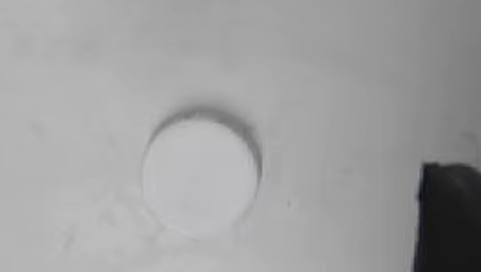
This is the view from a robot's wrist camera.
Width-wise, the cap near (190, 211) comes in at 0.04 meters.
The depth of the cap near (190, 211) is 0.30 meters.
